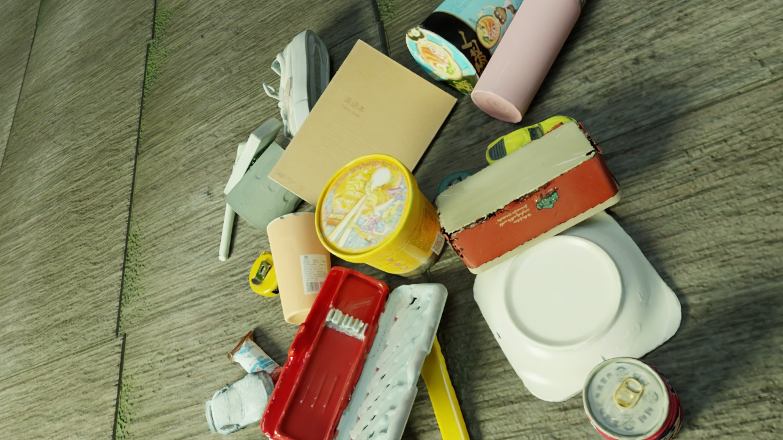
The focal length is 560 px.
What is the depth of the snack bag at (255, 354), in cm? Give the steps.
Edge pixels: (238, 343), (278, 377)
Real size across the view ≈ 6.6 cm
Apparent size = √((278 − 238)² + (377 − 343)²) = 52 px
Distance from the camera = focal length × real size ÷ apparent size = 560 × 6.6 ÷ 52 = 71.1 cm
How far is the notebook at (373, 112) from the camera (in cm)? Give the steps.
Edge pixels: (404, 66), (313, 205)
Real size across the view ≈ 20.8 cm
Apparent size = √((404 − 313)² + (205 − 66)²) = 166 px
Distance from the camera = focal length × real size ÷ apparent size = 560 × 20.8 ÷ 166 = 70.2 cm
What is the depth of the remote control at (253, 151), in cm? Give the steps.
Edge pixels: (281, 122), (224, 189)
Real size across the view ≈ 12.3 cm
Apparent size = √((281 − 224)² + (189 − 122)²) = 88 px
Distance from the camera = focal length × real size ÷ apparent size = 560 × 12.3 ÷ 88 = 78.3 cm
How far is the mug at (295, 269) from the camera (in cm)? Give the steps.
Edge pixels: (283, 215), (304, 322)
Real size across the view ≈ 13.4 cm
Apparent size = √((304 − 283)² + (322 − 215)²) = 109 px
Distance from the camera = focal length × real size ÷ apparent size = 560 × 13.4 ÷ 109 = 68.8 cm
